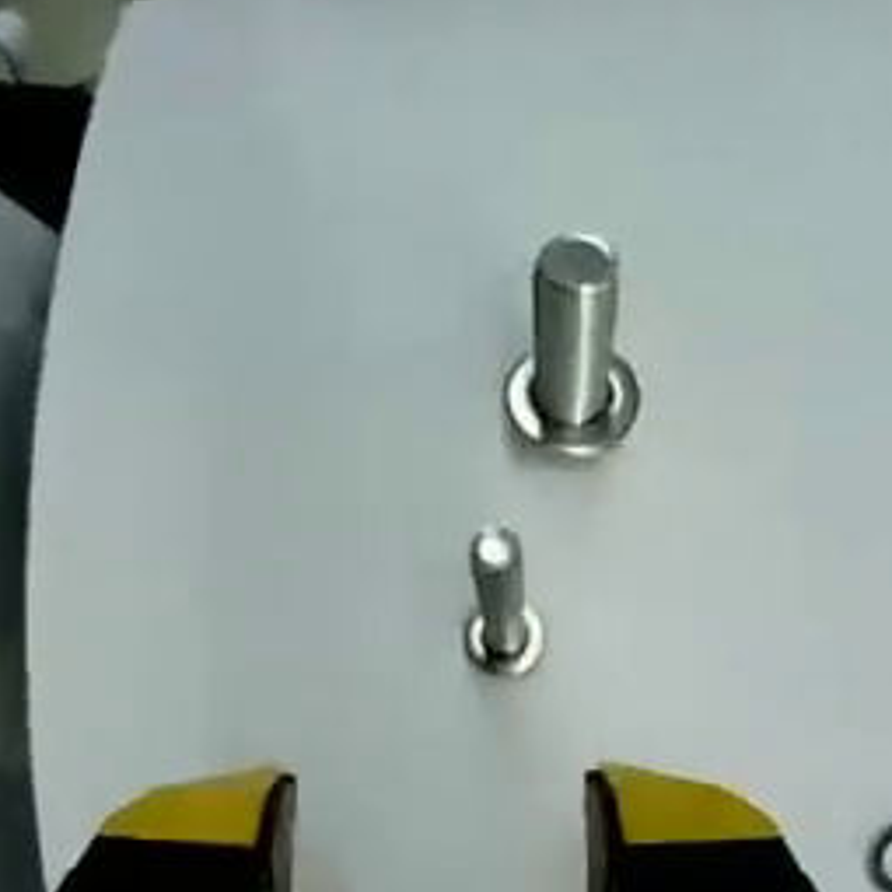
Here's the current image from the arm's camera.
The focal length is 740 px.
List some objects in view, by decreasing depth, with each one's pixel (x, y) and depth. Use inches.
- silver metal bolt: [571, 397], 7.1 in
- silver metal bolt: [505, 631], 6.4 in

